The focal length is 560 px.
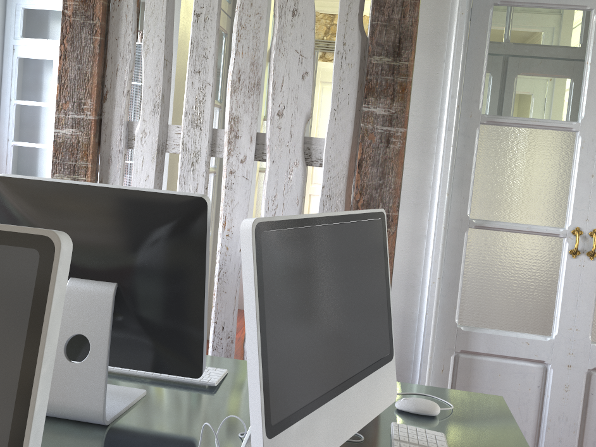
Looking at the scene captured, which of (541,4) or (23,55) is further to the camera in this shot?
(23,55)

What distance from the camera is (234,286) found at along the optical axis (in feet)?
7.75

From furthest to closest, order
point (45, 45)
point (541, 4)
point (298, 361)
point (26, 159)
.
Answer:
1. point (26, 159)
2. point (45, 45)
3. point (541, 4)
4. point (298, 361)

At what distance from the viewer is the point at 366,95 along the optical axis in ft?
7.08

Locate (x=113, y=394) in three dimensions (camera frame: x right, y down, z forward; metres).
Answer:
(-0.41, 0.38, 1.29)

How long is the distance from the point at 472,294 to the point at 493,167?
51 cm

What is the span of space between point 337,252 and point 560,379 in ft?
5.28

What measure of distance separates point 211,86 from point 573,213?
1.52 metres

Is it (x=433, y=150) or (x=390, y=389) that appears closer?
(x=390, y=389)

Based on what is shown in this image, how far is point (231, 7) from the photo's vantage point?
11.8 ft

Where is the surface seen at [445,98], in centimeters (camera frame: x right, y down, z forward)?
(56, -48, 211)

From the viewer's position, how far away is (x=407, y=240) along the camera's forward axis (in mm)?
2197

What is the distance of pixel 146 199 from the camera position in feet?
3.82

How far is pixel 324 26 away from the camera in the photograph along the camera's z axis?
18.4 ft

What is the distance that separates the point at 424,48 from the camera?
2108 mm

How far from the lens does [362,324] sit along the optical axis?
1119 mm

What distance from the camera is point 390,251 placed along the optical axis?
87.1 inches

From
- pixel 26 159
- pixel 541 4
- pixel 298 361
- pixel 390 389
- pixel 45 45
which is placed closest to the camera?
pixel 298 361

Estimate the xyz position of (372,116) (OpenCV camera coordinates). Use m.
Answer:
(0.29, -0.42, 2.16)

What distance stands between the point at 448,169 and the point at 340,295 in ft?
4.04

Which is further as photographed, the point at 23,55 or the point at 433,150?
the point at 23,55

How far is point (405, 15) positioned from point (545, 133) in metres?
0.71

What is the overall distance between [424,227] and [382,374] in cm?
109
